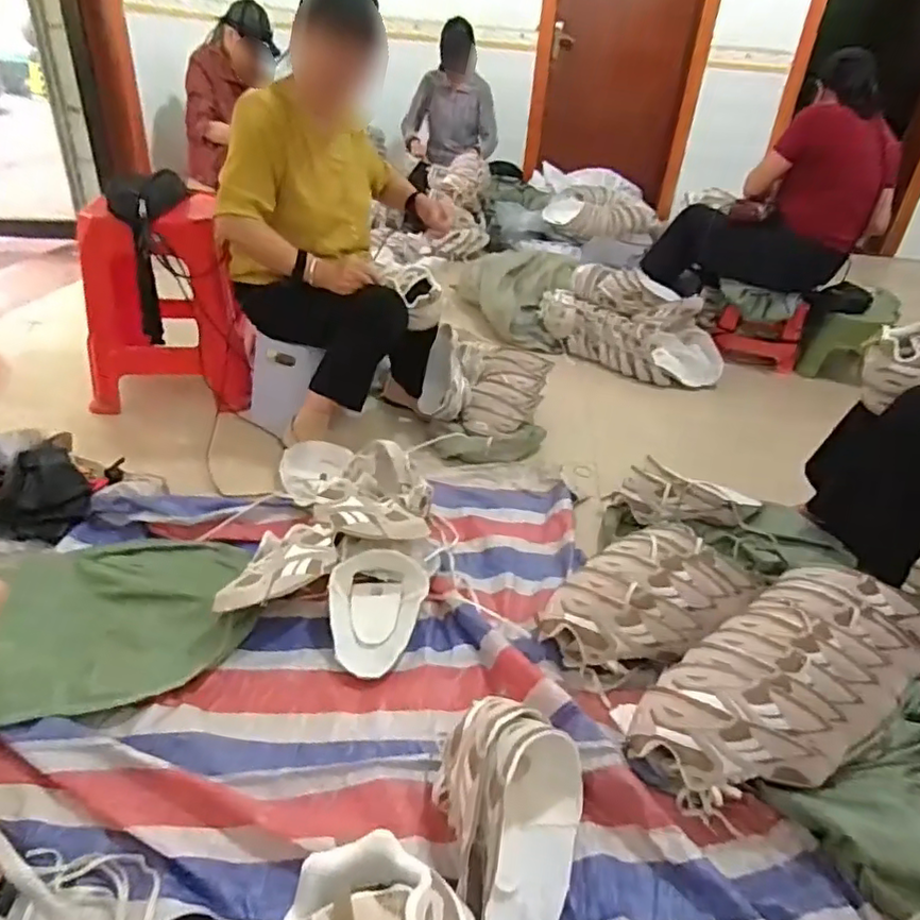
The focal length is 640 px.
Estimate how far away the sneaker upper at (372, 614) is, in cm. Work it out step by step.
Endpoints: (377, 548), (377, 679)
Actual size ≈ 22.4 cm
Apparent size = 679 - 548 = 131 px
Depth = focal length × actual size / apparent size = 640 × 22.4 / 131 = 109.4 cm
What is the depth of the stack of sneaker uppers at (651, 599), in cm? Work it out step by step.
Endpoints: (564, 664), (713, 549)
Actual size ≈ 32.3 cm
Apparent size = √((713 - 564)² + (664 - 549)²) = 188 px
Depth = focal length × actual size / apparent size = 640 × 32.3 / 188 = 110.0 cm
